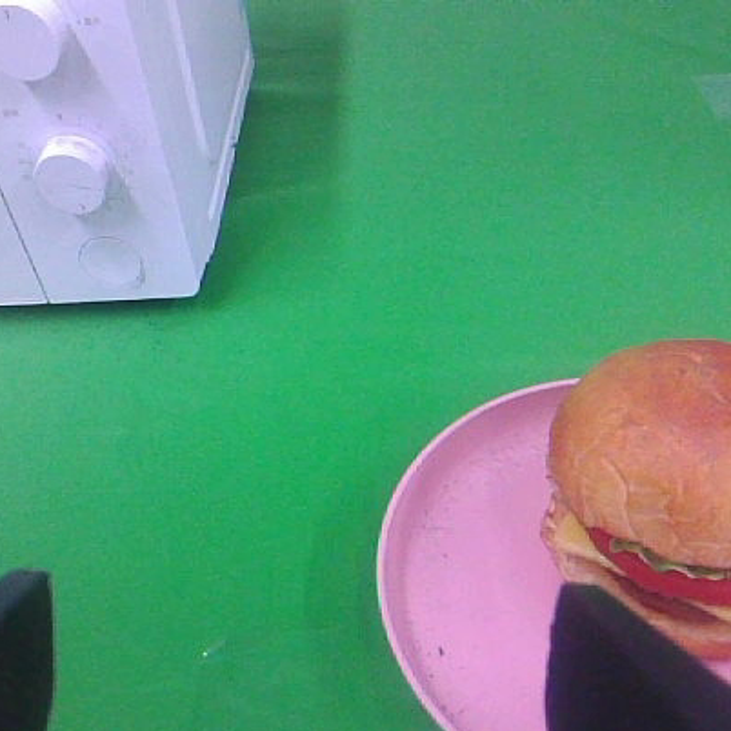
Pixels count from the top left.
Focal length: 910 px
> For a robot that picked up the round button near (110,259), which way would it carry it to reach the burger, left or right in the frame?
Right.
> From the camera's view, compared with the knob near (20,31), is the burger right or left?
Right.
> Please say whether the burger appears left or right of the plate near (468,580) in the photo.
Right.
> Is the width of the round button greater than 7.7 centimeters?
No.
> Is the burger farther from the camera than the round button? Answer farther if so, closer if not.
Closer.
